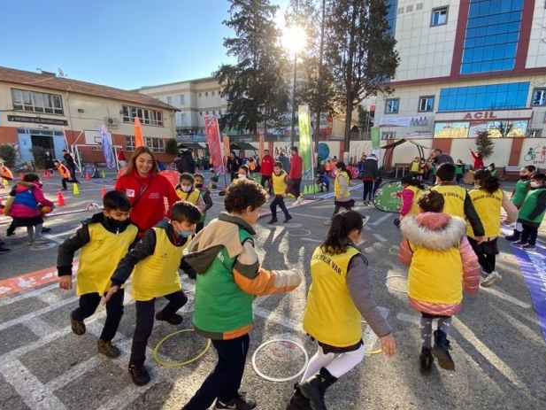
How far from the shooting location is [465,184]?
17.6 m

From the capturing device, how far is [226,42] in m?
36.5

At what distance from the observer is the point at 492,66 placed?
26923mm

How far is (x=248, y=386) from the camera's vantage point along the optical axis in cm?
254

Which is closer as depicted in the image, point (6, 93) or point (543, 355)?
point (543, 355)

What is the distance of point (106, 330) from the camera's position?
2.94 metres

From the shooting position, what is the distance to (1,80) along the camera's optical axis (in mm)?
26307

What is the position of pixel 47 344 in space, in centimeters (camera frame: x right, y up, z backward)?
(-234, -147, -322)

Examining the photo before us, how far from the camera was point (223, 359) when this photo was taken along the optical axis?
6.64 ft

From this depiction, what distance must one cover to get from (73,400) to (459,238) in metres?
3.49

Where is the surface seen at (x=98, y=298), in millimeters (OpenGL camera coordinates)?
(-1688, -920, -2991)

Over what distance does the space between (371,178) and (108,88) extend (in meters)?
37.4

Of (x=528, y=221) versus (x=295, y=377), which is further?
(x=528, y=221)

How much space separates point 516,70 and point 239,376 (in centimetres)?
3501

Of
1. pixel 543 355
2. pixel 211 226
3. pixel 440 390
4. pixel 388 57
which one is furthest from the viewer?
pixel 388 57

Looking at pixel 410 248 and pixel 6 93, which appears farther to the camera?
pixel 6 93

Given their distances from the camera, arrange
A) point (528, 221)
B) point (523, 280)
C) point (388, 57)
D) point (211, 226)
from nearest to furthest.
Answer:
point (211, 226) < point (523, 280) < point (528, 221) < point (388, 57)

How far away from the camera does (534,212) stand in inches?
235

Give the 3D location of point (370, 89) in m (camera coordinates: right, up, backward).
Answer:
(7.75, 9.05, -23.60)

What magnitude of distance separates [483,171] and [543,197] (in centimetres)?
266

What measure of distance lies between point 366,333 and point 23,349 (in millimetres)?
3622

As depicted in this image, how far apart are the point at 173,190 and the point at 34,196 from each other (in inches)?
170

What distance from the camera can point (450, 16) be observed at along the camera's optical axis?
28.4 meters
